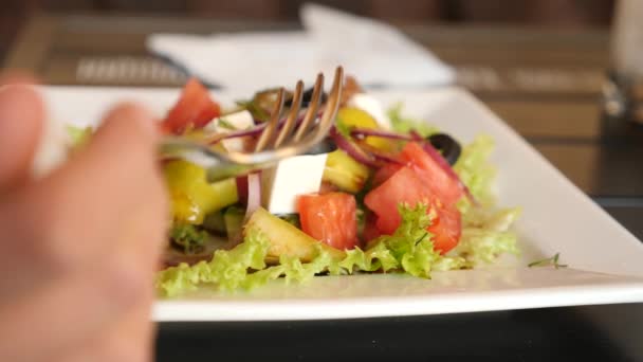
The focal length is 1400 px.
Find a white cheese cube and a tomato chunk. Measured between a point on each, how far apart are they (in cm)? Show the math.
White cheese cube: at (291, 182), depth ≈ 63.1 cm
Tomato chunk: at (414, 196), depth ≈ 64.2 cm
Difference in the image plane ≈ 5.6 cm
Depth difference = 64.2 - 63.1 = 1.1 cm
Distance = sqrt(difference in the image plane^2 + depth difference^2) = sqrt(5.6^2 + 1.1^2) = 5.7 cm
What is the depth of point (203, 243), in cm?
64.1
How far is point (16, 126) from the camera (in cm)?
39.8
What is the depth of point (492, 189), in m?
0.729
